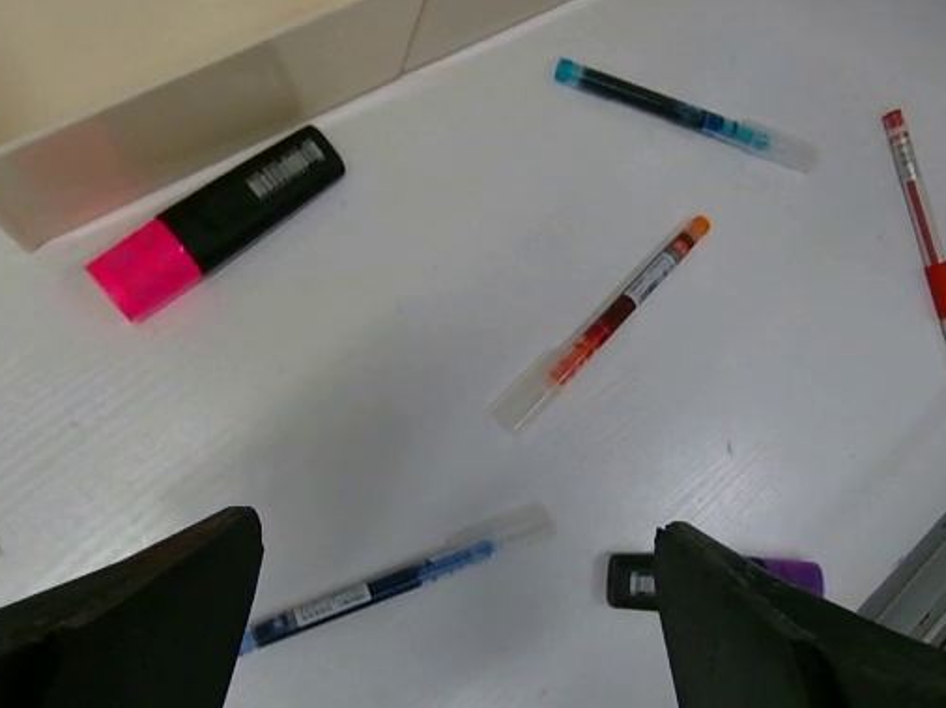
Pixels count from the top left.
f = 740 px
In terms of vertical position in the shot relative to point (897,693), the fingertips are further up.
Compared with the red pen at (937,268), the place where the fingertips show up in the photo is lower.
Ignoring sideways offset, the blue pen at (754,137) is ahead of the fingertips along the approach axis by 10.4 inches.
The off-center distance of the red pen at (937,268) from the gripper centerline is 9.7 inches to the right.
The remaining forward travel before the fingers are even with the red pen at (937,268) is 9.5 inches.
